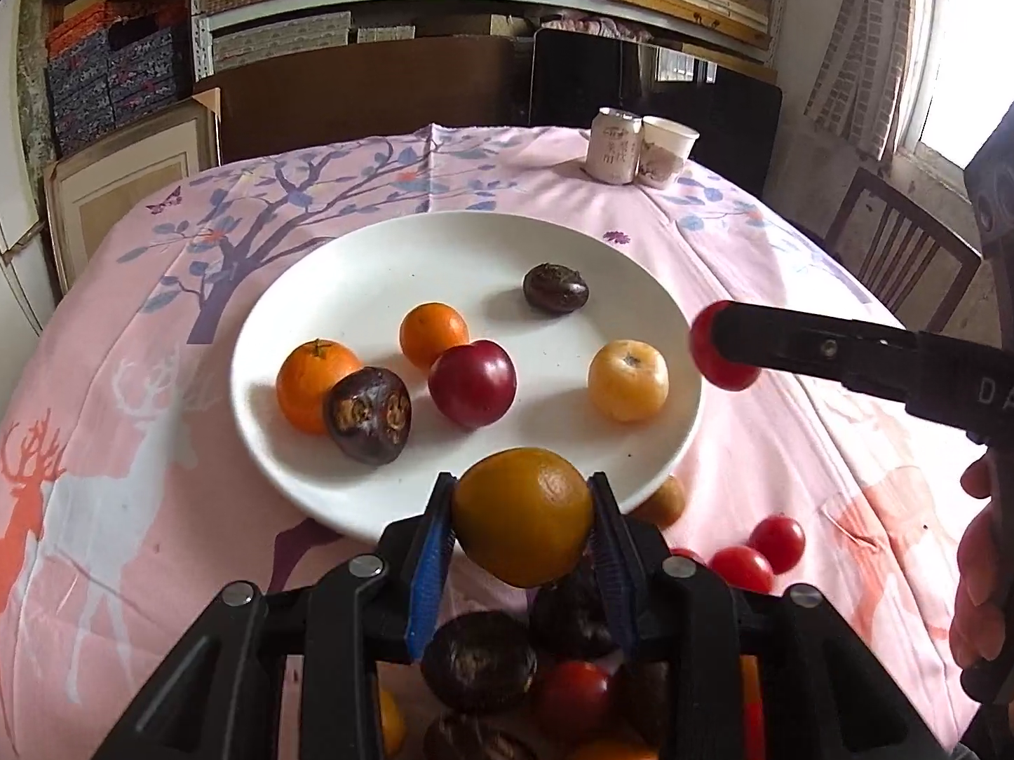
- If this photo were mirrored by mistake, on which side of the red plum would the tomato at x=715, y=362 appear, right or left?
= left
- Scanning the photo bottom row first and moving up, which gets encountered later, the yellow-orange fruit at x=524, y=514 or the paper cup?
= the paper cup
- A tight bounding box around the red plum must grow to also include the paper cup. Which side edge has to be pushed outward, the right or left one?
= right
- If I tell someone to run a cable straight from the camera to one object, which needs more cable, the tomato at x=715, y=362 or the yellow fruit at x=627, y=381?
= the yellow fruit
